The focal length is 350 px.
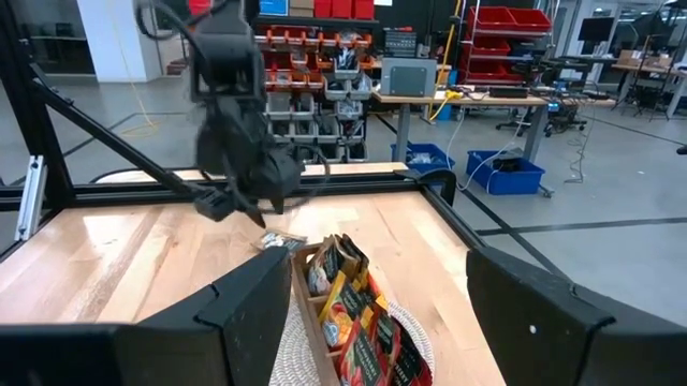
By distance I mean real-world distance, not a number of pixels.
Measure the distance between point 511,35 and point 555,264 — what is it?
3332mm

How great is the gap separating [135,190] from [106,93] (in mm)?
5214

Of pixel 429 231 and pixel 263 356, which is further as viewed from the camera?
pixel 429 231

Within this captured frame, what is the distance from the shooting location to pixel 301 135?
2.270m

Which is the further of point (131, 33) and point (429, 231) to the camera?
point (131, 33)

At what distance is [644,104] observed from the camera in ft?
16.310

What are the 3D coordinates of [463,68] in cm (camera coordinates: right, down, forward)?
(120.7, -130.4, 356.7)

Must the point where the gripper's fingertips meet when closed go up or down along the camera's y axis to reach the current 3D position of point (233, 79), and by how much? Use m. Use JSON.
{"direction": "up", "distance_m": 0.150}

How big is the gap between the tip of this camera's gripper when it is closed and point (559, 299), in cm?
5.2

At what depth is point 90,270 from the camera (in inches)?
19.67

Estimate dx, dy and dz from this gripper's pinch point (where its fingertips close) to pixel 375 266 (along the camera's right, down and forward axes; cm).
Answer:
(3.4, 9.1, 42.0)

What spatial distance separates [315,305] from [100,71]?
19.526 feet

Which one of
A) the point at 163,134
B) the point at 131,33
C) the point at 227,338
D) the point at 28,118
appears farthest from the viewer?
the point at 131,33

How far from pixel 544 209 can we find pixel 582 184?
2.311 feet

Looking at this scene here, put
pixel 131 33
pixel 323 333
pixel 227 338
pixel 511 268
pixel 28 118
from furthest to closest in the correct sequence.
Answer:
pixel 131 33 → pixel 28 118 → pixel 323 333 → pixel 511 268 → pixel 227 338

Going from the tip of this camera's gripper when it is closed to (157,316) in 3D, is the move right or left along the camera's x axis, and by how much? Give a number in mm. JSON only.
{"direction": "left", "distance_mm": 44}

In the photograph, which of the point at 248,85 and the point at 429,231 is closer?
the point at 248,85

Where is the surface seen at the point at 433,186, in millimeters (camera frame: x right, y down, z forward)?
(191, -19, 765)

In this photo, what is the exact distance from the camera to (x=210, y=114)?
1.169 feet

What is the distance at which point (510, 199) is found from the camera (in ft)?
8.374

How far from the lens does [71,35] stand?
15.985 feet

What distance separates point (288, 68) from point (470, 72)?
219.9cm

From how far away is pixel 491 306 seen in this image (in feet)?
0.295

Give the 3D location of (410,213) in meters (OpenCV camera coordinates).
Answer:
(0.127, 0.038, 0.685)

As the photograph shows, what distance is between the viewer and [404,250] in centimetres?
57.0

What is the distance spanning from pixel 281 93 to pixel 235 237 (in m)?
1.783

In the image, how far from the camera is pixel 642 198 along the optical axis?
2.627m
